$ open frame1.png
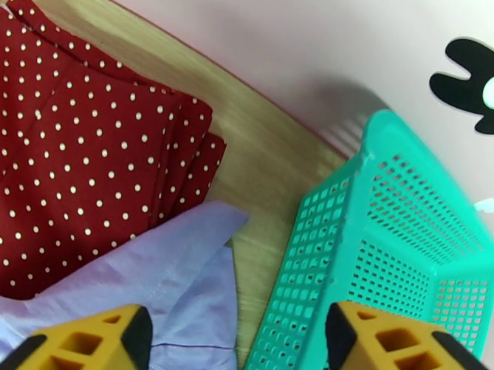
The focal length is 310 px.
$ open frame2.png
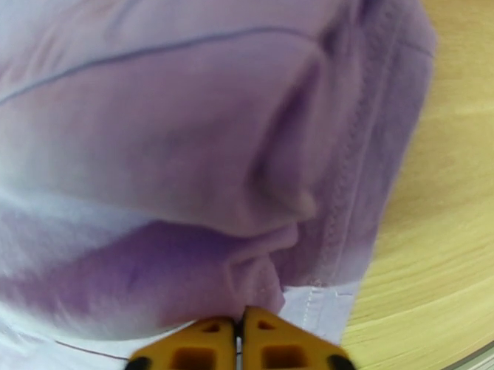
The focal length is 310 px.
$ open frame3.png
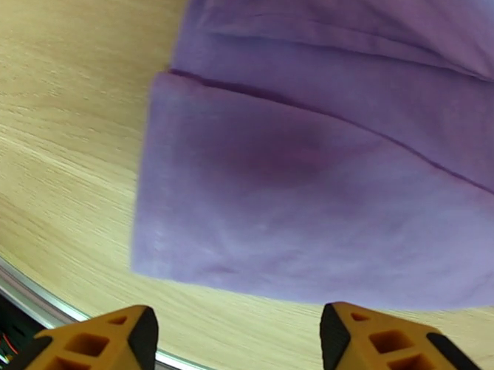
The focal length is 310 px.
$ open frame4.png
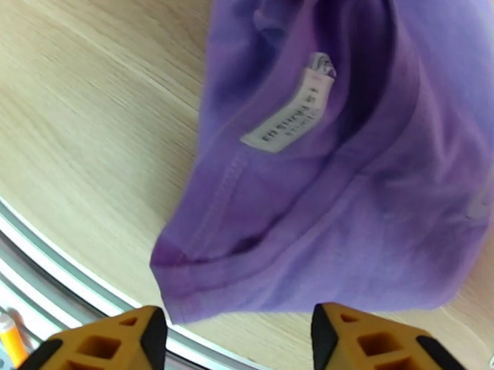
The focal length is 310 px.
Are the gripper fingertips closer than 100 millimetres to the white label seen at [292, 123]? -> Yes
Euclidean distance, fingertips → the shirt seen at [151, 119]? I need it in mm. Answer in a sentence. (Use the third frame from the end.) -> The shirt seen at [151, 119] is located 67 millimetres from the end effector's fingertips.
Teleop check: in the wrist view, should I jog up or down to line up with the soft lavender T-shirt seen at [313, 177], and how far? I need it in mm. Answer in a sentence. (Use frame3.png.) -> In the end effector frame, the vertical misalignment between the approach axis and the soft lavender T-shirt seen at [313, 177] is 11 millimetres up.
